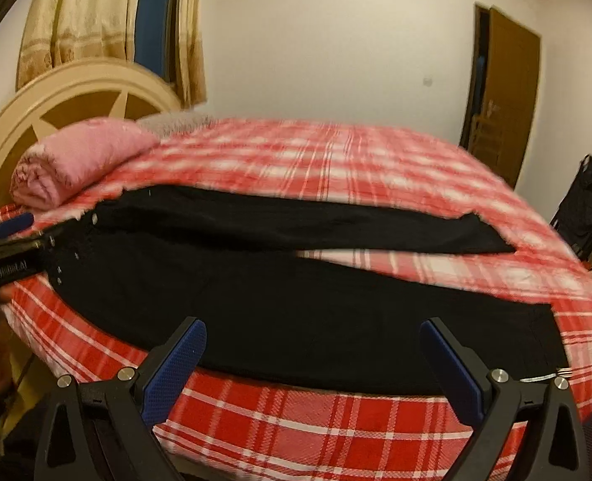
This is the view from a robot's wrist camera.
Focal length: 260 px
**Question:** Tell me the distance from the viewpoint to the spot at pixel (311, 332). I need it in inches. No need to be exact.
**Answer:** Roughly 10 in.

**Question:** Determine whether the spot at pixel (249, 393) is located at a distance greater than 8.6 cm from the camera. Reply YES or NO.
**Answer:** YES.

